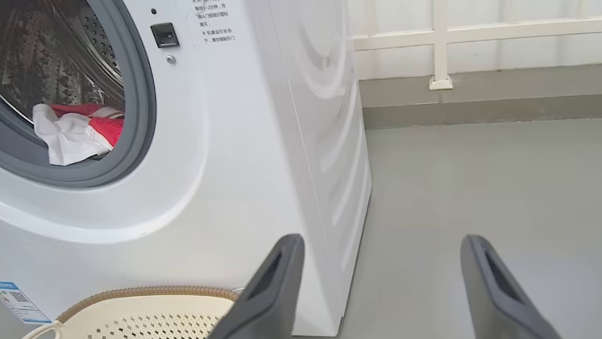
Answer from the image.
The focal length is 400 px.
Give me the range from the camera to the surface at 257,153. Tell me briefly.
Roughly 432 mm from the viewpoint.
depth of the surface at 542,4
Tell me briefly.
Looks like 1119 mm.
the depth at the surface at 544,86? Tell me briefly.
Somewhere near 1103 mm.
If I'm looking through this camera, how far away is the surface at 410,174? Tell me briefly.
971 mm or so.
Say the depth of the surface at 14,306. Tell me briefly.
736 mm from the camera.
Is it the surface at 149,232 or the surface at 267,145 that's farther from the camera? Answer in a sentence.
I think the surface at 149,232.
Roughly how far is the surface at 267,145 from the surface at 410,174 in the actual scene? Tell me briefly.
About 628 mm.
